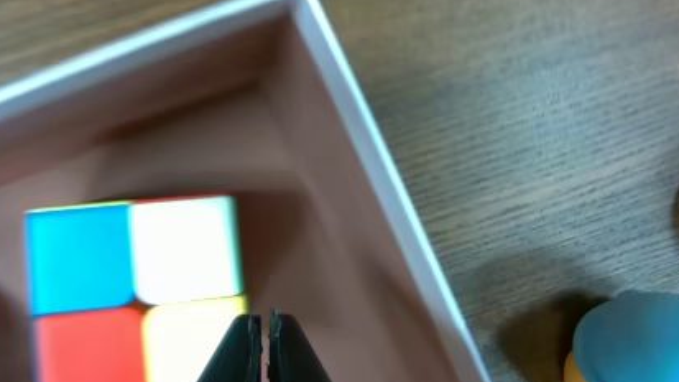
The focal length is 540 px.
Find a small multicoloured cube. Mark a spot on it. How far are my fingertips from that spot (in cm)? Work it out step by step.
Where the fingertips would meet: pixel (264, 340), depth ≈ 9.5 cm
Small multicoloured cube: pixel (135, 282), depth ≈ 13.0 cm
Ahead = object depth − fingertip depth = 13.0 − 9.5 = 3.5 cm
Right of the fingertips ≈ -3.2 cm
Down from the fingertips ≈ -0.2 cm
Straight-line distance = √(ahead² + right² + down²) = √(3.5² + (-3.2)² + (-0.2)²) = 4.7 cm
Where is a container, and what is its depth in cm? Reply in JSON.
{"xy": [212, 106], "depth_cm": 18.6}
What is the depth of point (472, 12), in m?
0.201
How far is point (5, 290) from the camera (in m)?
0.173
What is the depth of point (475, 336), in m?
0.192
